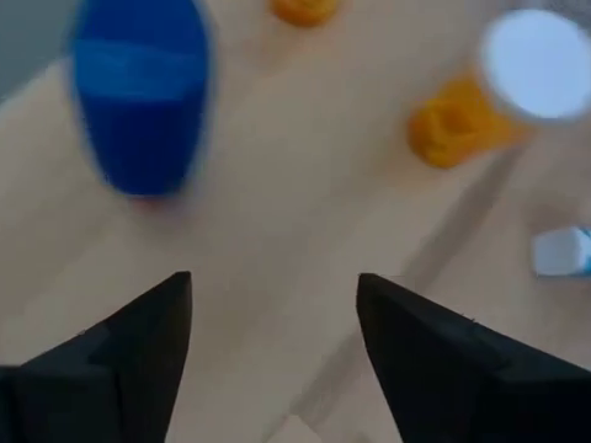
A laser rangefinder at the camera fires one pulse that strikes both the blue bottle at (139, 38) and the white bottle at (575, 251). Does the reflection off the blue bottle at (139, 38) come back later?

no

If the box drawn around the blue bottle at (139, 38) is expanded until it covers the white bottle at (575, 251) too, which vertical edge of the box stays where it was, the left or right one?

left

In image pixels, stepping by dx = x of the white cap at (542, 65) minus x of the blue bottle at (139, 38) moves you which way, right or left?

right

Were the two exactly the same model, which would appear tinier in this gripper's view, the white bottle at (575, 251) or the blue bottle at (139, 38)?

the white bottle

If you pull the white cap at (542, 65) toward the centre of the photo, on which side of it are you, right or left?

left

